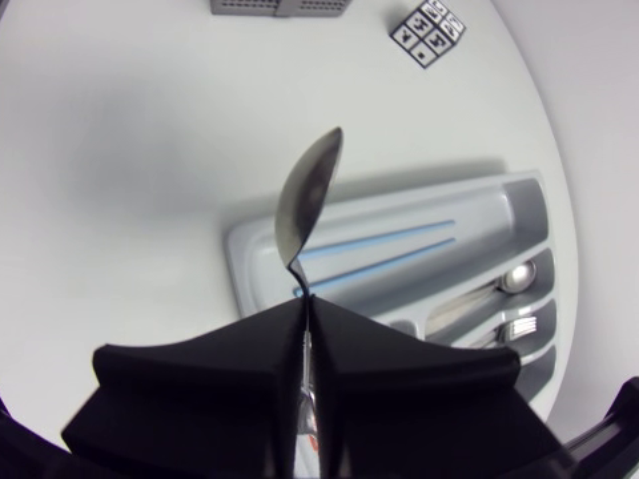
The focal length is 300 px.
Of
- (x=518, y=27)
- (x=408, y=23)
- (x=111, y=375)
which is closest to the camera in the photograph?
(x=111, y=375)

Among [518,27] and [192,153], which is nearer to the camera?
[192,153]

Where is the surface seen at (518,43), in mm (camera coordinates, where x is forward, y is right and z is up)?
(447, 439, 418)

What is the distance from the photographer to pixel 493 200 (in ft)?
1.08

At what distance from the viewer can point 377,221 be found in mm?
259

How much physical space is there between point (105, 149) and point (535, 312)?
1.619 ft

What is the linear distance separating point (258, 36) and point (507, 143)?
35.8cm

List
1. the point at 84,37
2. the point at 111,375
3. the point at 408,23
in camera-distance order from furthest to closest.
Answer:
the point at 408,23
the point at 84,37
the point at 111,375

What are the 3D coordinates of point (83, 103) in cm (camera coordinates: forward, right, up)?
(17.4, -19.5, 11.0)

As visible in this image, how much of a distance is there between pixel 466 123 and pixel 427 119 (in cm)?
7.1

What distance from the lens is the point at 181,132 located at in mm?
207

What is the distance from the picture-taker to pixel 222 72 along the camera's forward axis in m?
0.22

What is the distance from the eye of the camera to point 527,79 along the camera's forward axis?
0.43 metres

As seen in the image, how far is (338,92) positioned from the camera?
260 millimetres

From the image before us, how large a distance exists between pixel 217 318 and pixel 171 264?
52mm

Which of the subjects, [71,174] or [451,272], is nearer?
[71,174]

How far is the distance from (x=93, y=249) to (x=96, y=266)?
0.01m

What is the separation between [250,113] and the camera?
22.8 cm

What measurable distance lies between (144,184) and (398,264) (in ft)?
0.73

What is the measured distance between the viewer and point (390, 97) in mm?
284

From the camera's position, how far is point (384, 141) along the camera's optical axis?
275 mm

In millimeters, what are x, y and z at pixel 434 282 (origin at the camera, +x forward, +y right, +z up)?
(257, 103, -40)
